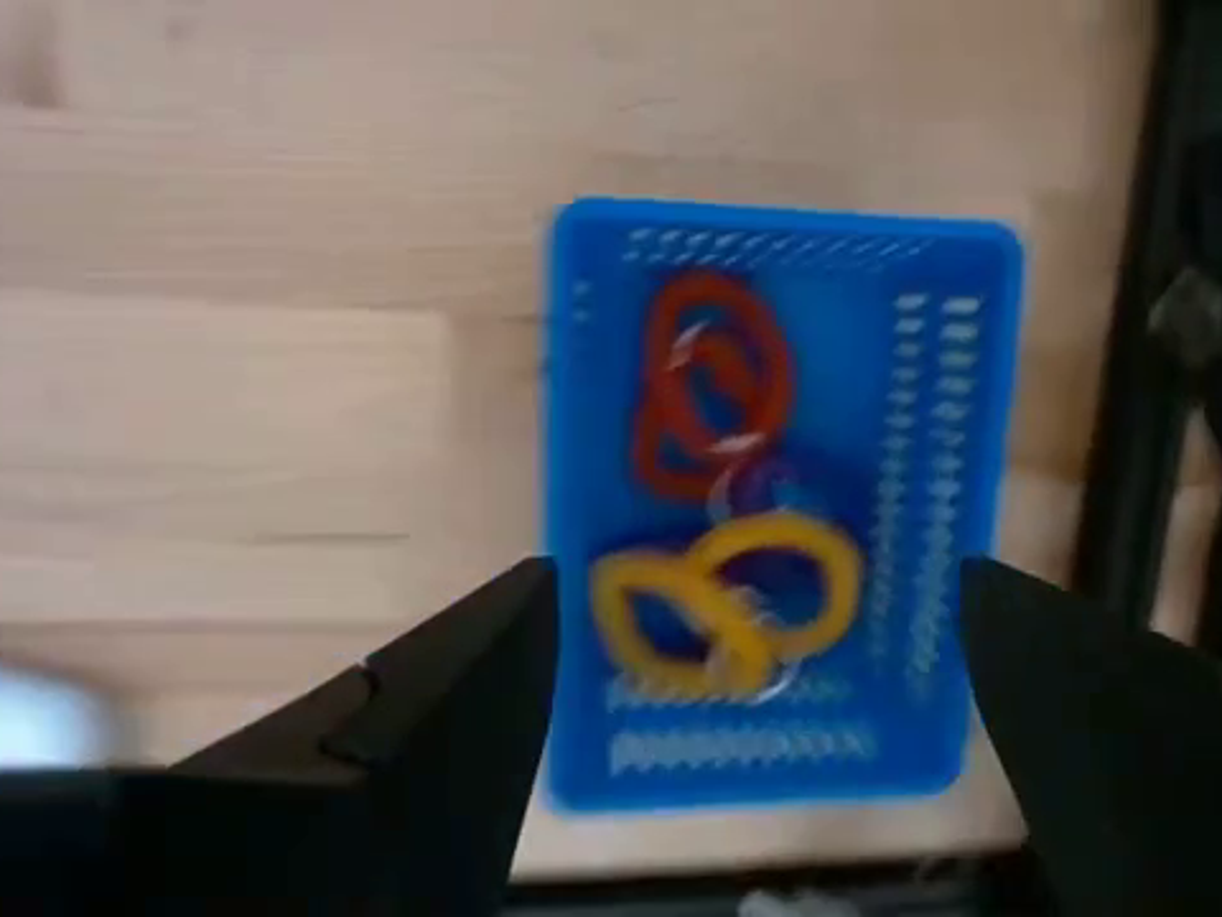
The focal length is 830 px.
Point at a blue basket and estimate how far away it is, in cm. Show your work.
Location: (777, 497)
Edges: (762, 806), (788, 210)
Span in the image = √((788 − 762)² + (806 − 210)²) = 597 px
True span ≈ 16.2 cm
Distance = focal length × true span ÷ span in the image = 830 × 16.2 ÷ 597 = 22.5 cm
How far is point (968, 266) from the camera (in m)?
0.224
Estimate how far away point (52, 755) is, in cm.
24.1
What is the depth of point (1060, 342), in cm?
27.4
